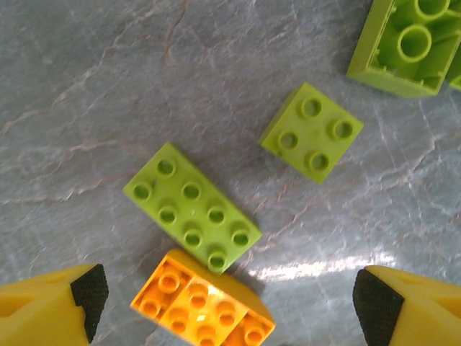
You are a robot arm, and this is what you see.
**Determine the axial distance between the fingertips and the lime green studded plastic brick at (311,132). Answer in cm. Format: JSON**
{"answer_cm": 4.6}

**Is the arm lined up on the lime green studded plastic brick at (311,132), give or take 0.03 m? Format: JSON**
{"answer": false}

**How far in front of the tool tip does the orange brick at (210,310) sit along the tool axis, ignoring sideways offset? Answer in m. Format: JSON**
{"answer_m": 0.023}

